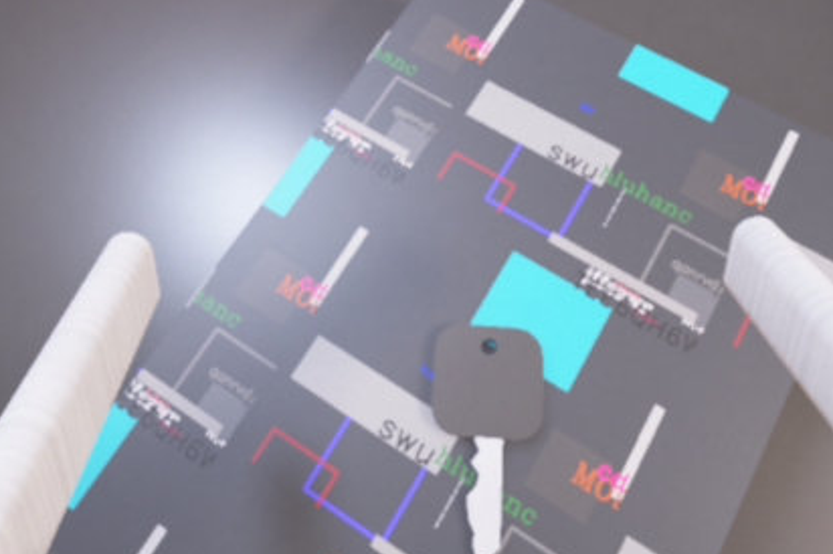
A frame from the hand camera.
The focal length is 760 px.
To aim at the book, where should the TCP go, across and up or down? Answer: Left by 0.9 inches, then down by 1.7 inches
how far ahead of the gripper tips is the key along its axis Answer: 0.9 inches
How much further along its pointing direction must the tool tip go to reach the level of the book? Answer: 1.8 inches
